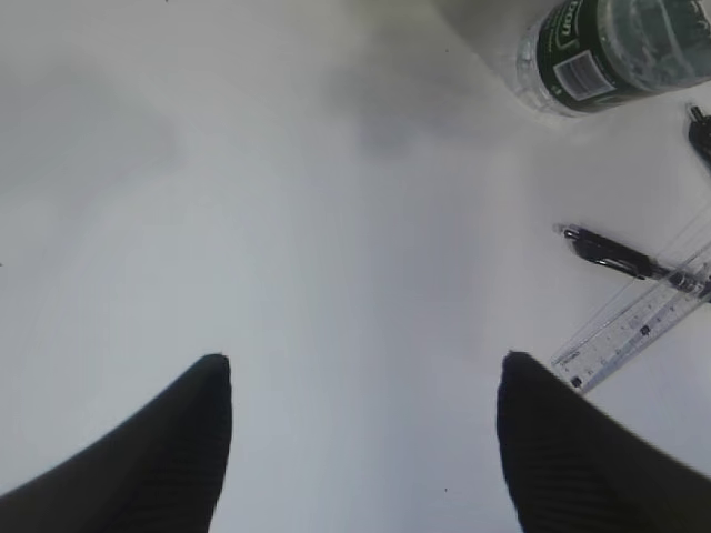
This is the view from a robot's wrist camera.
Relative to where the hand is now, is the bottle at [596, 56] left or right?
Right, judging by the image.
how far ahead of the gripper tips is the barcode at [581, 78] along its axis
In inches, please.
About 6.5 in along the axis.
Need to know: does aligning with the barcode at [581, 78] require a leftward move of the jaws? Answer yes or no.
no
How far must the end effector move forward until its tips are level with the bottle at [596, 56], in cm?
Roughly 15.0 cm ahead of the tips.
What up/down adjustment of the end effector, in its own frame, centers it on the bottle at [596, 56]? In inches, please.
The up/down move of the end effector in its own frame that lines it up with the bottle at [596, 56] is 2.6 in up.
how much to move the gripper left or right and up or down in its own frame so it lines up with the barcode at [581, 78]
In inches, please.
Move the gripper 4.0 in right and 2.2 in up.
